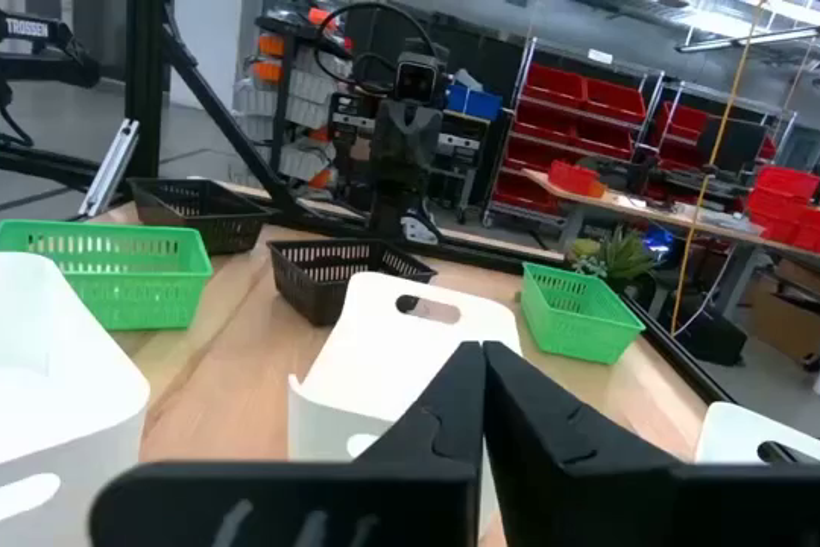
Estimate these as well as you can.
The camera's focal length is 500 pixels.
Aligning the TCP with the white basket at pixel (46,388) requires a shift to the left.
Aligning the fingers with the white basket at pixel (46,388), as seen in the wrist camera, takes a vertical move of 0.123 m down.
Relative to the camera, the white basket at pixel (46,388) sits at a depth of 0.316 m.
